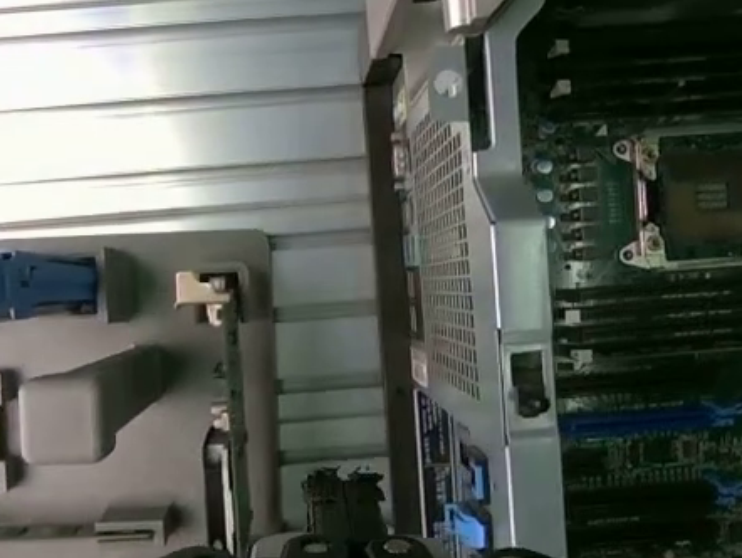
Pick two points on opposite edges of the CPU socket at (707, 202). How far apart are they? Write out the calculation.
Real span ≈ 7.4 cm
Endpoints: (703, 127), (711, 267)
Span in the image = √((711 − 703)² + (267 − 127)²) = 140 px
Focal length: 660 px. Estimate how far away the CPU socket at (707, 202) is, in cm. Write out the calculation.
Distance from the camera = focal length × real span ÷ span in the image = 660 × 7.4 ÷ 140 = 34.9 cm
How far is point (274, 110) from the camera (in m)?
0.361
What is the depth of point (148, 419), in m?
0.360
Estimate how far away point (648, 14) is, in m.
0.339
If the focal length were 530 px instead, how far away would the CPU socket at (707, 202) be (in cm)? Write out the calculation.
Distance from the camera = focal length × real span ÷ span in the image = 530 × 7.4 ÷ 140 = 28.0 cm
